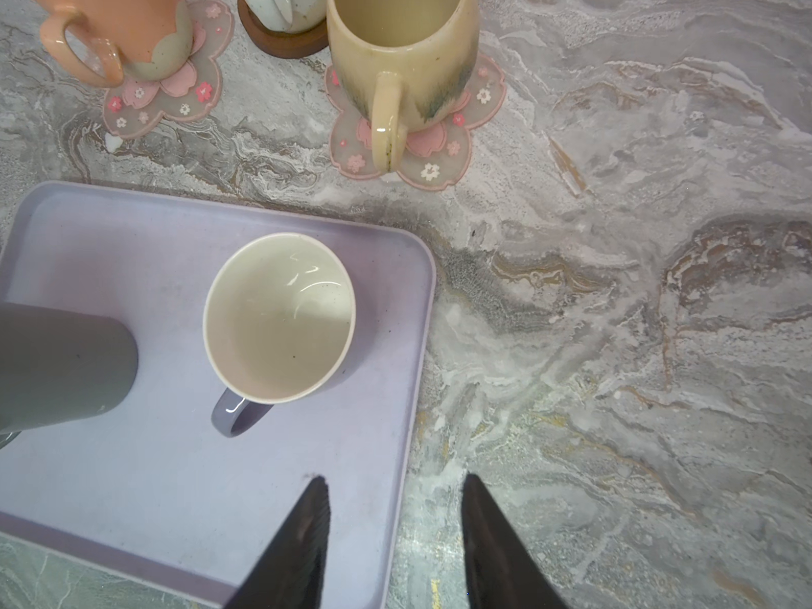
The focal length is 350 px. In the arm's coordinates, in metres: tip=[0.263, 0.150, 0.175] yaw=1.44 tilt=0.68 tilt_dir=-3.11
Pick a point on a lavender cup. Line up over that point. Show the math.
Lavender cup: at (279, 318)
Where the gripper would land: (418, 419)
Gap right in the picture ~ -0.101 m
Gap up in the picture ~ 0.069 m
Picture right, in the arm's axes = (cos(yaw), sin(yaw)) = (cos(1.44), sin(1.44)) = (0.130, 0.991)
Picture up, in the arm's axes = (-sin(yaw), cos(yaw)) = (-0.991, 0.130)
Move = gap right * picture right + gap up * picture up = -0.101 * (0.130, 0.991) + 0.069 * (-0.991, 0.130) = (-0.082, -0.091) m
New position = tip + move = (0.263, 0.150) + (-0.082, -0.091) = (0.181, 0.059) m
Length of the move = sqrt((-0.082)**2 + (-0.091)**2) = 0.122 m
Lined up before the move (within 0.02 m)? 0.122 >= 0.02, so no
